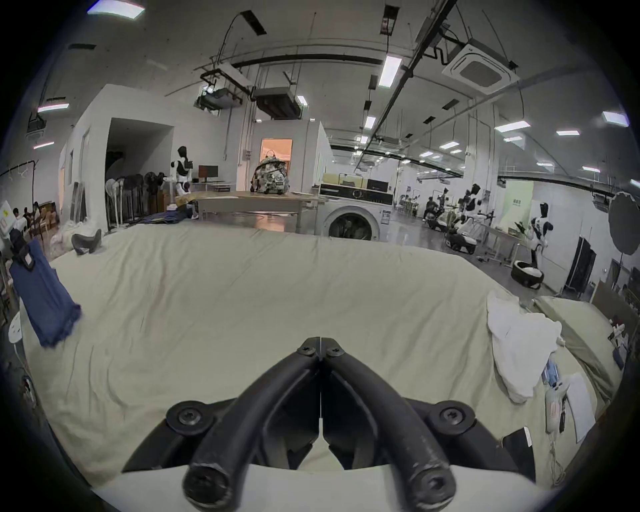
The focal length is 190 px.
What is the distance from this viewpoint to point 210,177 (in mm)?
4737

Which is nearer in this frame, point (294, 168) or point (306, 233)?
point (306, 233)

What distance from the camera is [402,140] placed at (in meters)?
6.732

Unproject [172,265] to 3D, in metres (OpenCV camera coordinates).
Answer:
(-0.456, 0.030, 0.470)

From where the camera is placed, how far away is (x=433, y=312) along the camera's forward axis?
0.409m

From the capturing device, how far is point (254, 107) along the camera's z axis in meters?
5.010

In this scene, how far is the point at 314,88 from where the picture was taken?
17.751 ft

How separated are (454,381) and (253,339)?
360mm

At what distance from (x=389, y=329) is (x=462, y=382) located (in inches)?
7.33

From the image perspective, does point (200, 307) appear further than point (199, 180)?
No

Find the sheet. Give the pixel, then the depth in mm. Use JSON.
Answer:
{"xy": [259, 295], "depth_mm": 420}

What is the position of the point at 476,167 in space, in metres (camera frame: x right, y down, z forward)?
(5.154, -2.907, 4.370)

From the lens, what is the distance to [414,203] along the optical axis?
22.488ft

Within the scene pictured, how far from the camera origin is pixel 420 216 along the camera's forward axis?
685.3 cm

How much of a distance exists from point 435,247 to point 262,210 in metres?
3.903

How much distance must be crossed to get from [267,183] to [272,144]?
19.198ft

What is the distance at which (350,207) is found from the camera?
1410 millimetres

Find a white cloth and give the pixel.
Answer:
(519, 342)

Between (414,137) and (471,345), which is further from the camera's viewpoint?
(414,137)

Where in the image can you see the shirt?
[43, 297]
